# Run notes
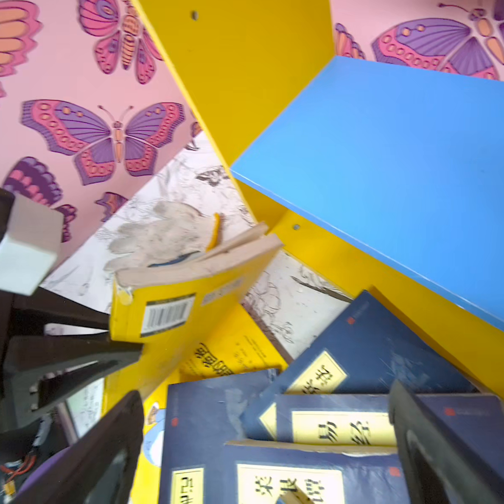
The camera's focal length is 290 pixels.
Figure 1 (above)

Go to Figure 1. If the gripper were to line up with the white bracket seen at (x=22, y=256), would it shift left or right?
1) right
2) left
2)
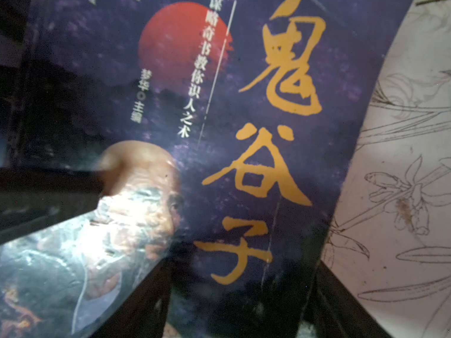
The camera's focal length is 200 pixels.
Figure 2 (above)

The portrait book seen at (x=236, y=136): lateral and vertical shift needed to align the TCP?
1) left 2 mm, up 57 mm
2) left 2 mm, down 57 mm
1)
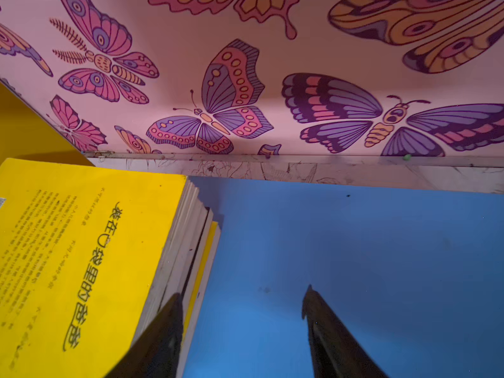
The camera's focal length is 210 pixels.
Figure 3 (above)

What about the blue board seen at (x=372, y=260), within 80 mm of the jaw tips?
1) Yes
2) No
2)
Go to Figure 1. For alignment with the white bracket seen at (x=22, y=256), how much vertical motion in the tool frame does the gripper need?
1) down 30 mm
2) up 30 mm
2)
